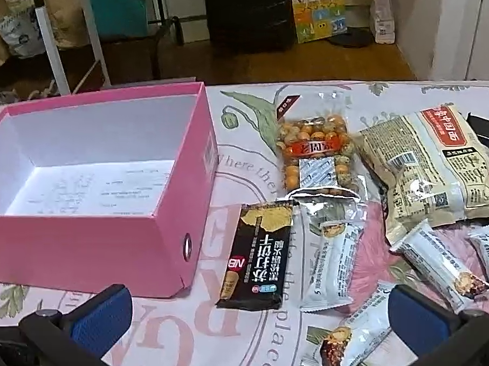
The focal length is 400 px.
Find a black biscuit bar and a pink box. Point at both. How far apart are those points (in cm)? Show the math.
Black biscuit bar: pixel (259, 258), depth ≈ 36.2 cm
Pink box: pixel (78, 239), depth ≈ 30.7 cm
Offset in the image plane ≈ 15.0 cm
Depth offset = 36.2 - 30.7 = 5.5 cm
Distance = sqrt(offset in the image plane^2 + depth offset^2) = sqrt(15.0^2 + 5.5^2) = 16.0 cm
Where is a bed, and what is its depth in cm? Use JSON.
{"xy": [261, 363], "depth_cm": 30.4}
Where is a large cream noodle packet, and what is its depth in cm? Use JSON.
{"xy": [434, 169], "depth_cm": 38.7}
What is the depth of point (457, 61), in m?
1.285
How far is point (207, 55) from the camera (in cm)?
171.6
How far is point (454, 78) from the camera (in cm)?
133.7
